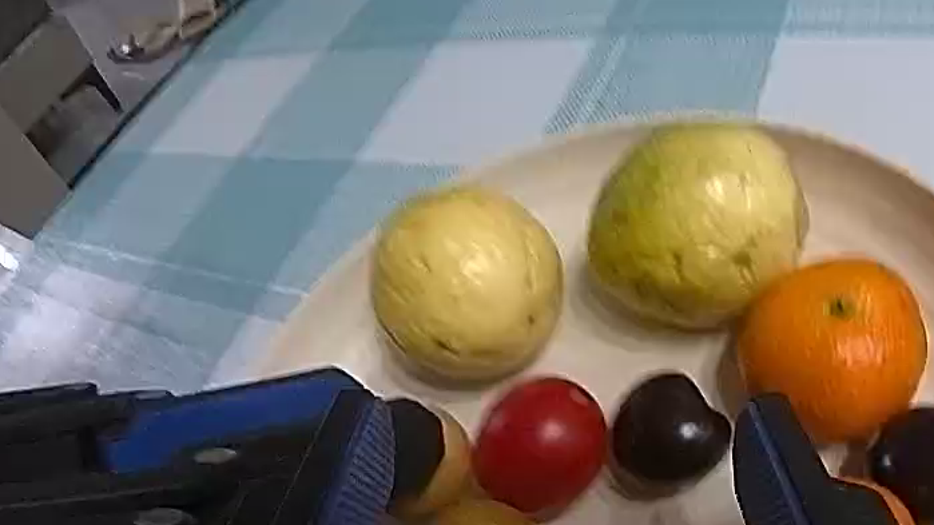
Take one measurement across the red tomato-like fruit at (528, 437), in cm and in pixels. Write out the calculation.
Physical size ≈ 2.6 cm
Endpoints: (488, 414), (596, 476)
Size in the image = √((596 − 488)² + (476 − 414)²) = 125 px
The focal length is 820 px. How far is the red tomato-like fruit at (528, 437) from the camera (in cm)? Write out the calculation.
Depth = focal length × physical size ÷ size in the image = 820 × 2.6 ÷ 125 = 17.1 cm
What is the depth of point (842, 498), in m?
0.091
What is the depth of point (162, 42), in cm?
174.9
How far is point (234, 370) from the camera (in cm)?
25.4
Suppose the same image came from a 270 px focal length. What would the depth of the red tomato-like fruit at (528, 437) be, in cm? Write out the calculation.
Depth = focal length × physical size ÷ size in the image = 270 × 2.6 ÷ 125 = 5.6 cm
